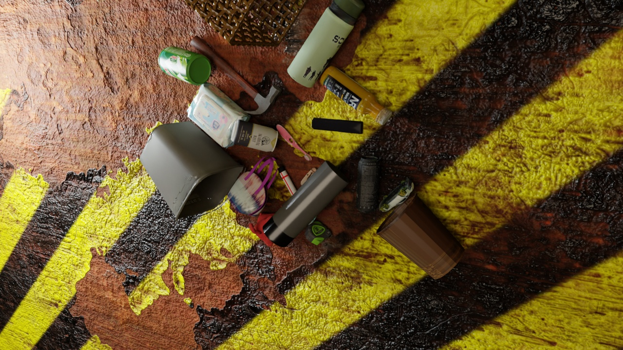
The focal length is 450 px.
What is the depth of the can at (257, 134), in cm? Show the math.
Edge pixels: (232, 132), (276, 143)
Physical size across the view ~ 12.2 cm
Apparent size = sqrt((276 - 232)**2 + (143 - 132)**2) = 45 px
Depth = focal length * physical size / apparent size = 450 * 12.2 / 45 = 122.0 cm
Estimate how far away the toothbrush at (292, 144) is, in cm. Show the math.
Edge pixels: (276, 125), (309, 160)
Physical size across the view ~ 12.9 cm
Apparent size = sqrt((309 - 276)**2 + (160 - 125)**2) = 48 px
Depth = focal length * physical size / apparent size = 450 * 12.9 / 48 = 120.9 cm
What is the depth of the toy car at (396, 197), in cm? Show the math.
Edge pixels: (381, 211), (412, 181)
Physical size across the view ~ 10.5 cm
Apparent size = sqrt((412 - 381)**2 + (211 - 181)**2) = 43 px
Depth = focal length * physical size / apparent size = 450 * 10.5 / 43 = 109.9 cm
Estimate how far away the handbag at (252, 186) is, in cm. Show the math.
Edge pixels: (266, 157), (242, 214)
Physical size across the view ~ 16.9 cm
Apparent size = sqrt((266 - 242)**2 + (214 - 157)**2) = 62 px
Depth = focal length * physical size / apparent size = 450 * 16.9 / 62 = 122.7 cm
